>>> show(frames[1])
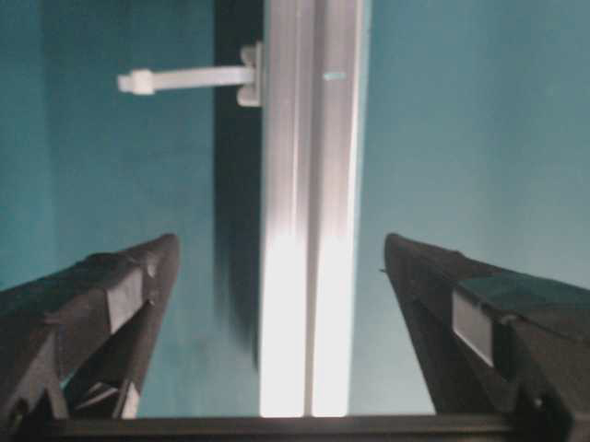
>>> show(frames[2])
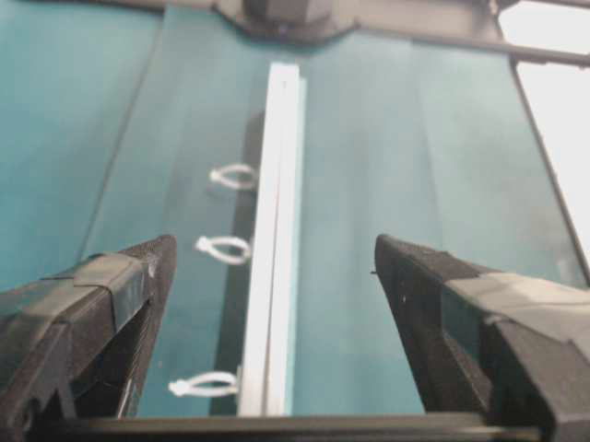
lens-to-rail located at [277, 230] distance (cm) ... 52.7
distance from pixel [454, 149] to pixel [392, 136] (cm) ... 7.2
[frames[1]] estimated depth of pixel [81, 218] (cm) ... 23.2
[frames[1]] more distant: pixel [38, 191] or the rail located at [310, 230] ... pixel [38, 191]
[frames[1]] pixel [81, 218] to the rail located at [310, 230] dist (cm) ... 9.7
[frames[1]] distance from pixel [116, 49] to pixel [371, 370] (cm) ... 16.5
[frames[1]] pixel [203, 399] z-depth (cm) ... 25.4
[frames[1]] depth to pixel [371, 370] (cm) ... 24.6
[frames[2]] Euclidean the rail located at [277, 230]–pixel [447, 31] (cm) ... 46.9
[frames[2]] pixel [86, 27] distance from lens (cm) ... 72.6
